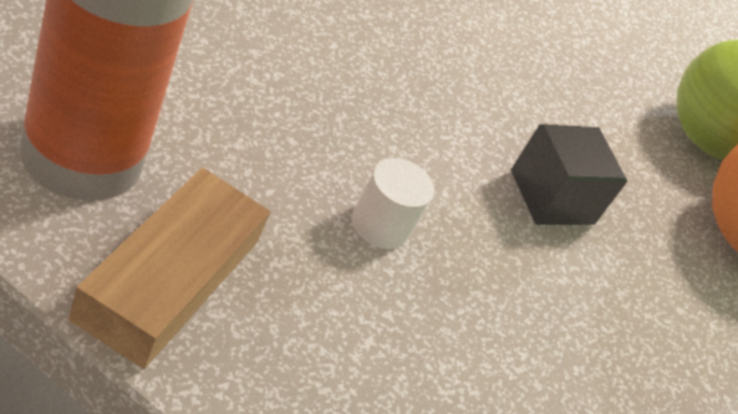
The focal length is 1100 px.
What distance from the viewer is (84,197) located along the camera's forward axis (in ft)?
1.380

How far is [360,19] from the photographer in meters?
0.557

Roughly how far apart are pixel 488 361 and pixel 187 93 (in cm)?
17.2

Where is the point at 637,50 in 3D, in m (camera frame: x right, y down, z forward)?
(0.155, -0.091, 0.632)

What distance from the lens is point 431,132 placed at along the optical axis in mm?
518

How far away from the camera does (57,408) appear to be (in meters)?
1.205

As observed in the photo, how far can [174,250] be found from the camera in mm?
396

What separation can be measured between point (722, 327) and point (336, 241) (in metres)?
0.187

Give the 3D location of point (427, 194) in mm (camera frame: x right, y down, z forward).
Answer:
(24, -5, 447)

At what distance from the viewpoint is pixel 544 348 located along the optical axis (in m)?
0.452

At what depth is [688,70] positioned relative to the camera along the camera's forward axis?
0.571 meters

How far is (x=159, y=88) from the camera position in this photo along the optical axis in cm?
39.6

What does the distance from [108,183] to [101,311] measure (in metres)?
0.063
